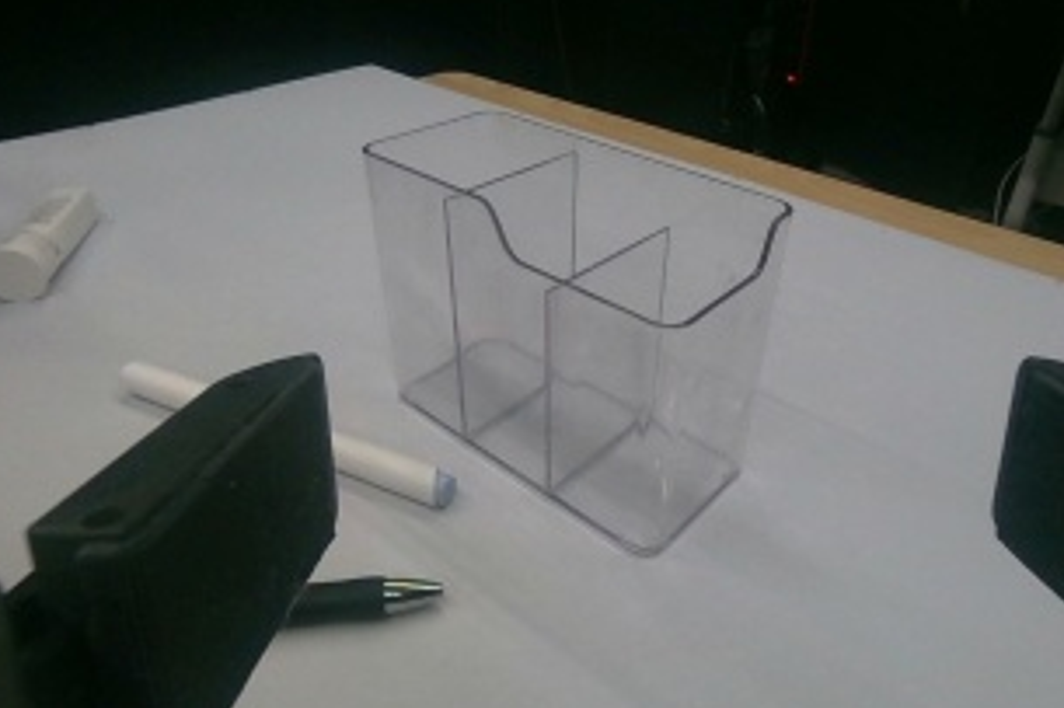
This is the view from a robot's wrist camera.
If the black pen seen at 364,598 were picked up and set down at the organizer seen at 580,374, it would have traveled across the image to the right.
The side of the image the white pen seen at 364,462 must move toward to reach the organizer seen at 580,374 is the right.
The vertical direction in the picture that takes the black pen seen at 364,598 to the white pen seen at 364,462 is up.
